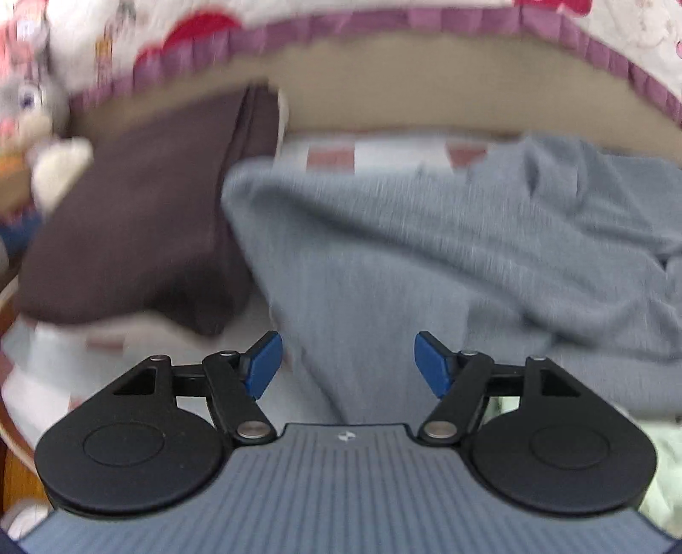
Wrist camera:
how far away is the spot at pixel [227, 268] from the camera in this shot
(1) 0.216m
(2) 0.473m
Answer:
(1) 0.216m
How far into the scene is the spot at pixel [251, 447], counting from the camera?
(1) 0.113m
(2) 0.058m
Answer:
(2) 0.058m
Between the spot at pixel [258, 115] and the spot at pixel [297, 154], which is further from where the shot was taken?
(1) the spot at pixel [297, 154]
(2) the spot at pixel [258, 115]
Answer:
(1) the spot at pixel [297, 154]
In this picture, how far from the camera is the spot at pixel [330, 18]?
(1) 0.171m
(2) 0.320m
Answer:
(2) 0.320m
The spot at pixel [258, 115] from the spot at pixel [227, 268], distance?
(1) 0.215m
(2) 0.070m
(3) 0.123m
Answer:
(1) 0.215m
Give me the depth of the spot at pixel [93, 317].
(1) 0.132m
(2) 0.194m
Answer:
(2) 0.194m
